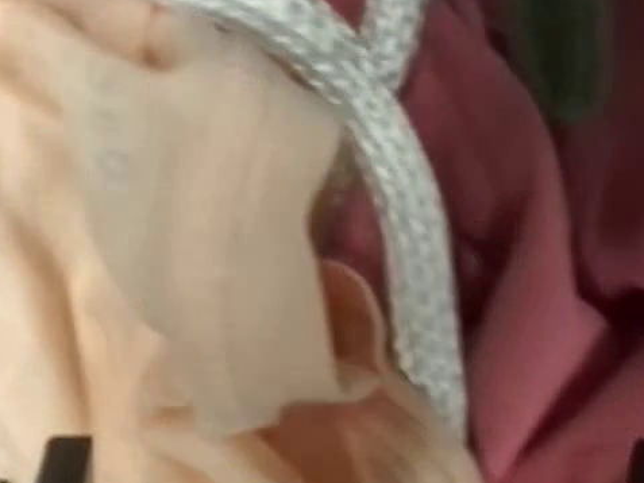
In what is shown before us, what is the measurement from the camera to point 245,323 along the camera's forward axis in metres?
0.192

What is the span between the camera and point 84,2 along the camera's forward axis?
0.184 m

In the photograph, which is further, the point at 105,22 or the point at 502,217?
the point at 502,217

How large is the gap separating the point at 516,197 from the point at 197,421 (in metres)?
0.084

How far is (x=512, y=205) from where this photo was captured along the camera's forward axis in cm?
22.2

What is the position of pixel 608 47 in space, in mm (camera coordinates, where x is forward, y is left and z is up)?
(220, -58, 39)

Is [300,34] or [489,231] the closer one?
[300,34]

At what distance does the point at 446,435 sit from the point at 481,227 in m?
0.047

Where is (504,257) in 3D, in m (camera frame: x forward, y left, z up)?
(0.224, -0.039, -0.004)

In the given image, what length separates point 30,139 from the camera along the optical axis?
0.599 feet

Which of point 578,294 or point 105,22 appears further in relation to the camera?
point 578,294

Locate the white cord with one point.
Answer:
(408, 197)

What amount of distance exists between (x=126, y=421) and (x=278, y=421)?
0.102 feet

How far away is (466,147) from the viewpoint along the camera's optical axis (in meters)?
0.224

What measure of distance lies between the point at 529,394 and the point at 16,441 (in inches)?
4.36

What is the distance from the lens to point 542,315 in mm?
219

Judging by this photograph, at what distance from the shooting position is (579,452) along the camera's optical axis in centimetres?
22.0

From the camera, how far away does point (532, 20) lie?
22.0 centimetres
